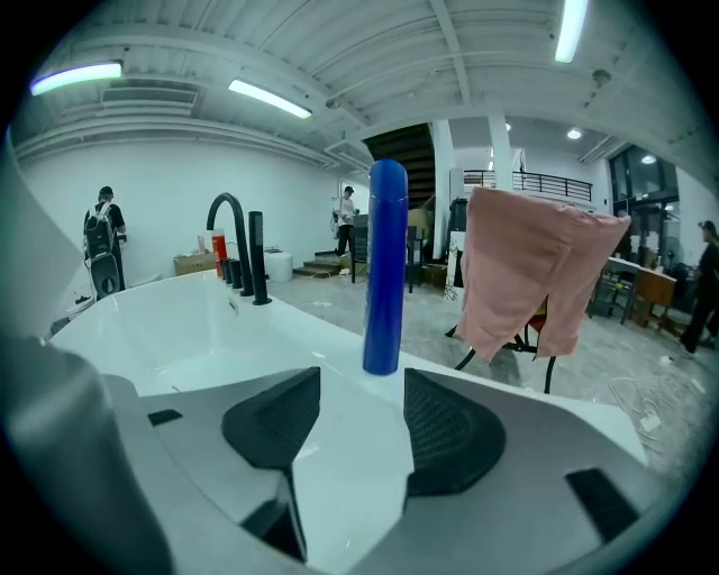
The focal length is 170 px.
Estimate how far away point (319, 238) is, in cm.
425.1
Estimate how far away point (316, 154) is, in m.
3.031
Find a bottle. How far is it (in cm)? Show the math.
Pixel: (384, 268)
Endpoints: (368, 266), (404, 267)
Apparent span = sqrt((404 - 368)^2 + (267 - 266)^2) = 36 px
True span ≈ 2.8 cm
Distance from the camera = focal length * true span / apparent span = 170 * 2.8 / 36 = 13.2 cm
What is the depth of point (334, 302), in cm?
199.8
